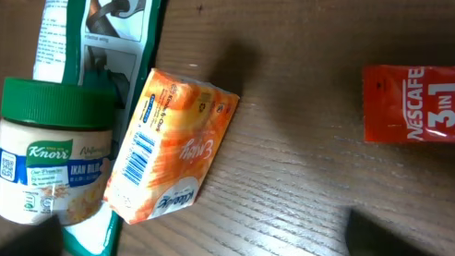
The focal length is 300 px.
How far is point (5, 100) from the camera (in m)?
0.170
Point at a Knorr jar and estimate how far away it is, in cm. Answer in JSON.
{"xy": [49, 150], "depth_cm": 16.6}
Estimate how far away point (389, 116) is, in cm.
12.6
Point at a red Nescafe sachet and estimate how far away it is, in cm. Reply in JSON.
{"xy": [432, 101], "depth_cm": 11.4}
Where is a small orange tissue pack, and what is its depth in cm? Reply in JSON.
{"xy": [169, 146], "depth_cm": 13.8}
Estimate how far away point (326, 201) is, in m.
0.145
